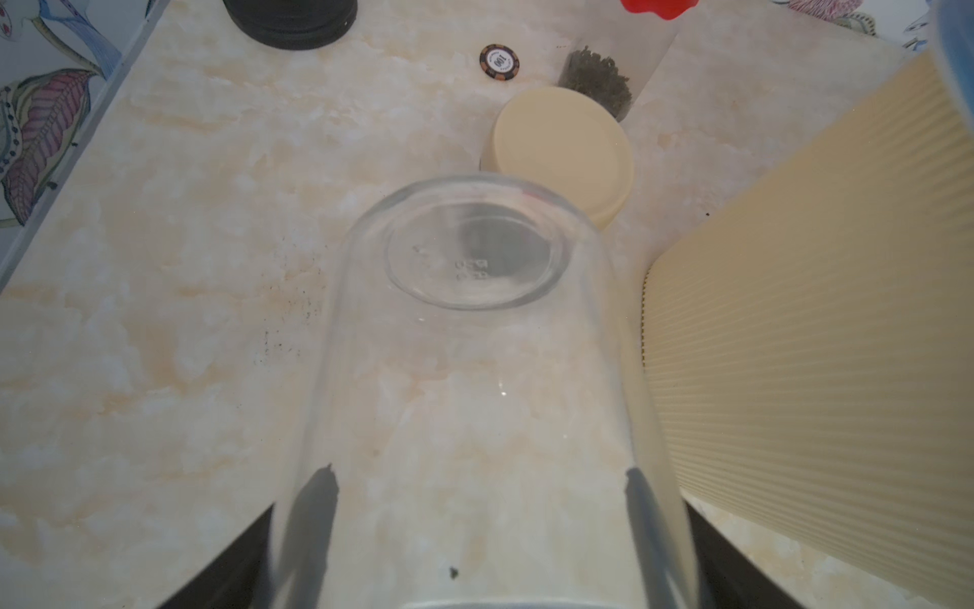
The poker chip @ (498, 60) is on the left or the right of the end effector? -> right
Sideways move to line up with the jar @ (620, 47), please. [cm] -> right: 10.3 cm
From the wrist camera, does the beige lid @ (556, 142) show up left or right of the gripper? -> right
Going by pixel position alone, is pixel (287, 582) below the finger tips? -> yes
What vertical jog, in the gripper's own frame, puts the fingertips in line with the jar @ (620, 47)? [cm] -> up: 12.9 cm
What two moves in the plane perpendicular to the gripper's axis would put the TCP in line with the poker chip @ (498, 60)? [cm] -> right: 1.7 cm, up: 13.1 cm
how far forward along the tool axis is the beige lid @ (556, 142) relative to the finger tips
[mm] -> around 133 mm
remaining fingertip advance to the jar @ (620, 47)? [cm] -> around 24.2 cm
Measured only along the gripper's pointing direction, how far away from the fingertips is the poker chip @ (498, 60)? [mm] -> around 336 mm
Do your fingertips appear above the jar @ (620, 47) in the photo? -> no
